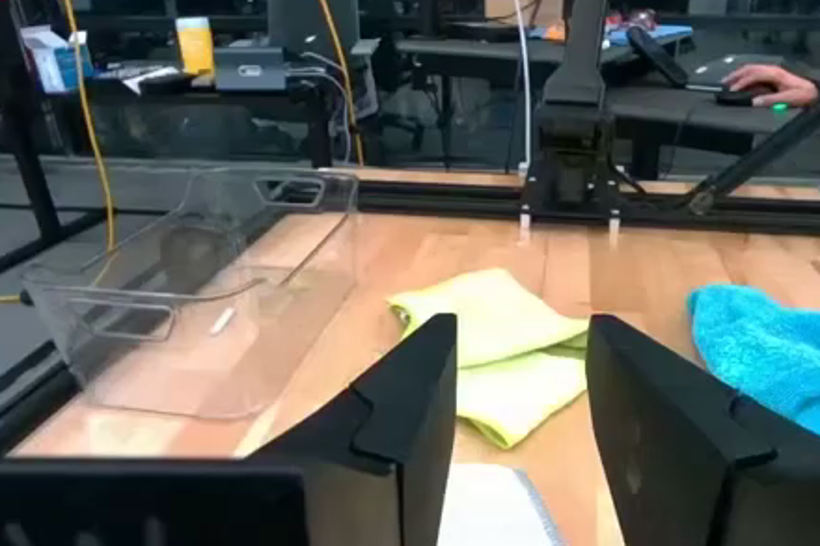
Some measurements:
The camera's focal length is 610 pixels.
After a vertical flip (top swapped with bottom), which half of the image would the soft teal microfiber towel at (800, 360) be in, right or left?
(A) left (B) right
B
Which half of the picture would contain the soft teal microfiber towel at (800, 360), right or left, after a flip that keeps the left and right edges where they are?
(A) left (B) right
B
